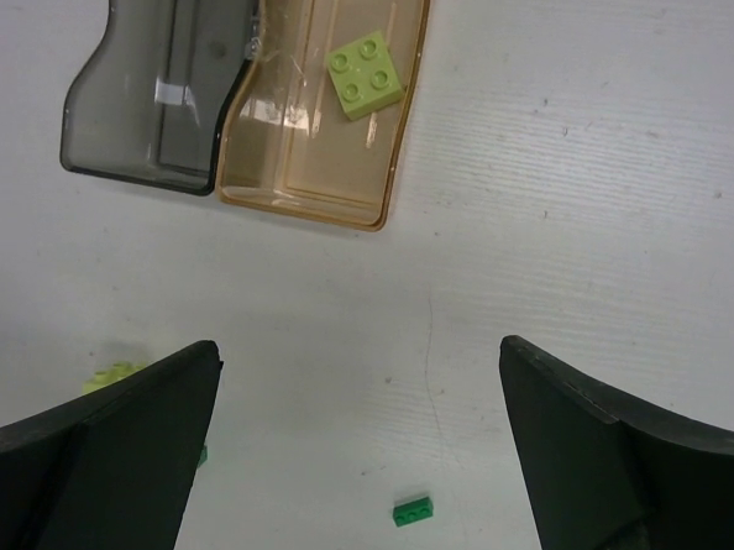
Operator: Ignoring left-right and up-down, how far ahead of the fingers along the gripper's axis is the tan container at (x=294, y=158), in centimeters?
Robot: 15.4 cm
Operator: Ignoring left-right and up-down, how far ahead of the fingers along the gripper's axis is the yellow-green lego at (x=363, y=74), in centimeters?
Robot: 15.9 cm
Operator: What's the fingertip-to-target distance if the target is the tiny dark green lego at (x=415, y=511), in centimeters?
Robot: 19.0 cm
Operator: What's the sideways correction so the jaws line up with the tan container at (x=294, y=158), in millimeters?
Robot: left by 40 mm
